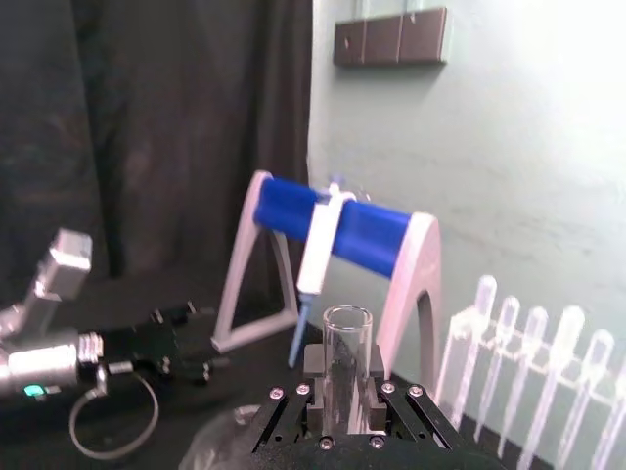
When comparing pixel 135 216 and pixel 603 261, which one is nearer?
pixel 603 261

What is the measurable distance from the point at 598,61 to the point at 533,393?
0.588 m

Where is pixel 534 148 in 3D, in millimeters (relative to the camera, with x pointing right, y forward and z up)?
(379, 653, 149)

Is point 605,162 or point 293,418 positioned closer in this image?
point 293,418

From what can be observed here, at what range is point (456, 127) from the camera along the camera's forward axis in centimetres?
74.2

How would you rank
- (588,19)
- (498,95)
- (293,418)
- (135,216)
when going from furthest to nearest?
(135,216)
(498,95)
(588,19)
(293,418)

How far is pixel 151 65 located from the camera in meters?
0.728

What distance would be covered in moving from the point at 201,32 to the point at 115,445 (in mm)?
725

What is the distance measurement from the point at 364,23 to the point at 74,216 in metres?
0.691

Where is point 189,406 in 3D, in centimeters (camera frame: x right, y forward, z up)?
(-15.9, 49.4, -22.1)

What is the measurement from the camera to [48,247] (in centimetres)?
70.5

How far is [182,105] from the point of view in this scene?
31.00 inches

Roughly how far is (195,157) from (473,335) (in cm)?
68.1

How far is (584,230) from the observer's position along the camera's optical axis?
62.4 centimetres

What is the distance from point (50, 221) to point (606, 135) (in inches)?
36.99

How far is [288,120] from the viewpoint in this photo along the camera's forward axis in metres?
0.918

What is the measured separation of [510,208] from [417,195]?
0.191 m

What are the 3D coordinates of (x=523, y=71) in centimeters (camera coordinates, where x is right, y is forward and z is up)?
(35.7, 64.5, 27.7)

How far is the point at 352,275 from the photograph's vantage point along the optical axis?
1.009 m

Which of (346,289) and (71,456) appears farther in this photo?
(346,289)

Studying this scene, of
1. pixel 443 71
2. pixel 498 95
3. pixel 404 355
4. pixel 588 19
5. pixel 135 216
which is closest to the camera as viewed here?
pixel 588 19

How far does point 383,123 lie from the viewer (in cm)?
85.1

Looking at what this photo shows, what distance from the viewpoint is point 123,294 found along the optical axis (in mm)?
751
